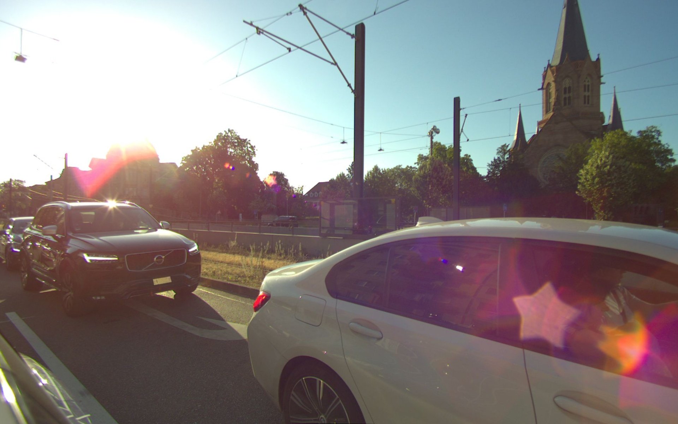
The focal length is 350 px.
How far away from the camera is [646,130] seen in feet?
162

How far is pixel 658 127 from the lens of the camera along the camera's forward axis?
1914 inches

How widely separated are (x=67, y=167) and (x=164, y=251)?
124ft

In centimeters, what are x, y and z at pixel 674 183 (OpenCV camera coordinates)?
(4391, -336, 4532)

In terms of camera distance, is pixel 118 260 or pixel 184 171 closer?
pixel 118 260

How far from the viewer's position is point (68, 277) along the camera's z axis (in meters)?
5.30

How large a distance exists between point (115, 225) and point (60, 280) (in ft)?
6.88

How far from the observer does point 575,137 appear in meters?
75.4

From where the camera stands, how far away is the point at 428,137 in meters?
42.5

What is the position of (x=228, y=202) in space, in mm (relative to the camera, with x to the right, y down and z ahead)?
(-22768, -1820, 76151)

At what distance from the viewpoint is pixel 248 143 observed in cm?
7844

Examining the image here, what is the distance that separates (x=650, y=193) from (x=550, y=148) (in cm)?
3214

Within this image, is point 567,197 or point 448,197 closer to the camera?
point 448,197

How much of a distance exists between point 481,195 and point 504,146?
1071cm

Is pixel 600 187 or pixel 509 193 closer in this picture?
pixel 600 187

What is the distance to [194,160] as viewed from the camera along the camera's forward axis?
76486mm

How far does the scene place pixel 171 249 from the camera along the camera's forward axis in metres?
5.58

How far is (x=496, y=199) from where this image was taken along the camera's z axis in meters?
61.7

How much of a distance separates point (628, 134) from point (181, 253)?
6880 centimetres

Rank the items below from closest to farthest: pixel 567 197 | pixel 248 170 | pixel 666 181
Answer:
pixel 666 181
pixel 567 197
pixel 248 170

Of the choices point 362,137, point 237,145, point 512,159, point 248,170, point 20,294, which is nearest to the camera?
point 20,294

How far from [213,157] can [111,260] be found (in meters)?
69.9

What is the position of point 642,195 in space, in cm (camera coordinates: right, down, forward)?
(4059, -194, 4630)
